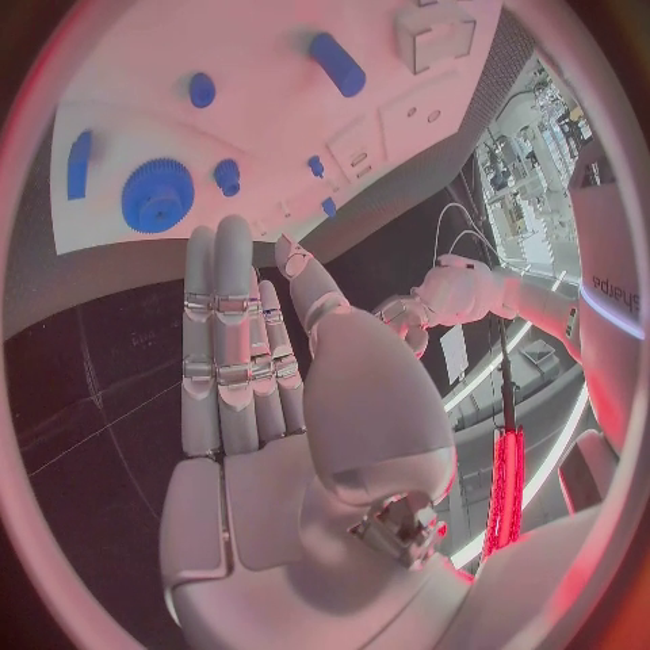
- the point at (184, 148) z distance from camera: 3.4 inches
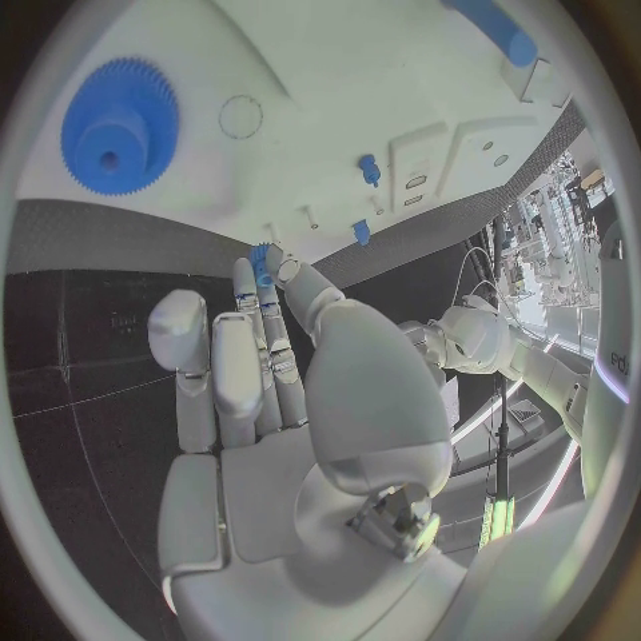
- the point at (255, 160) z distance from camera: 3.9 inches
